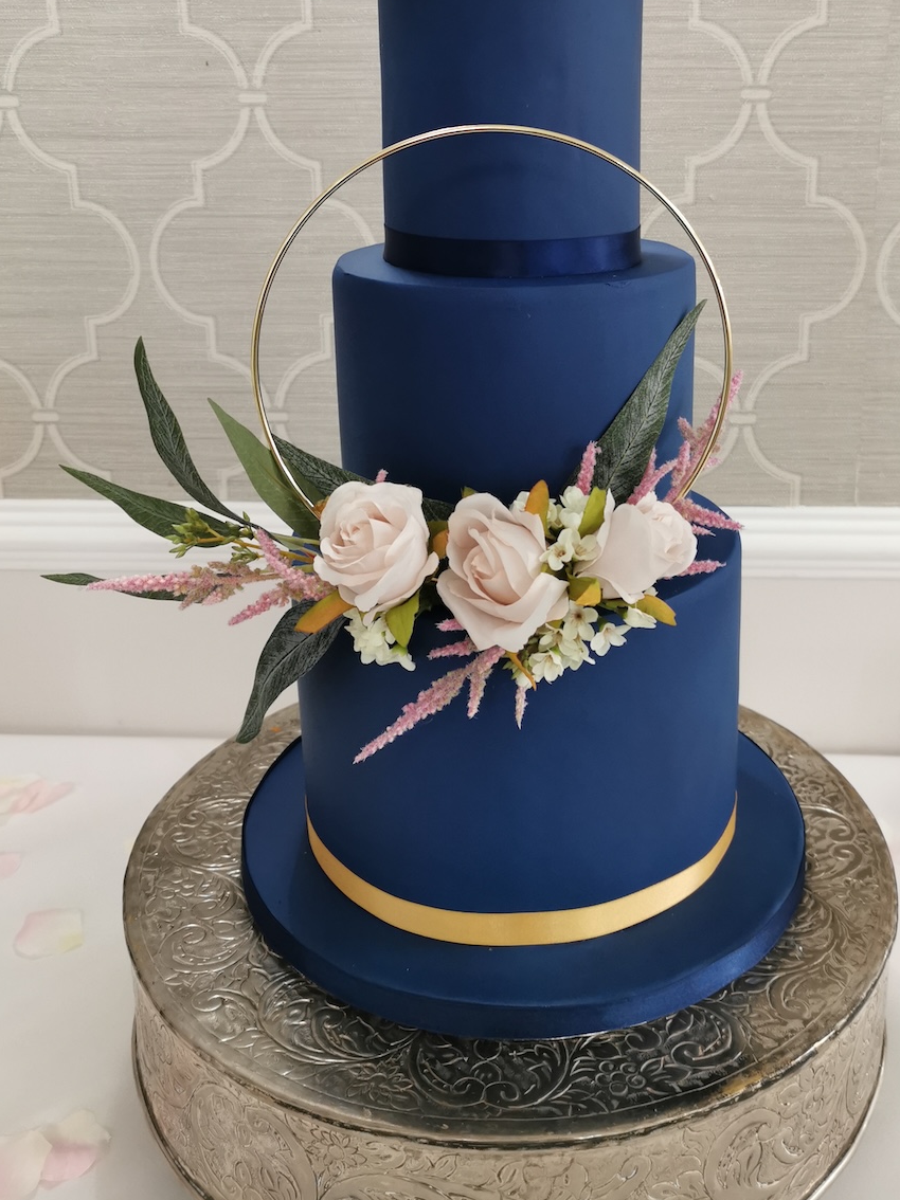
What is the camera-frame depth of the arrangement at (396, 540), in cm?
48.2
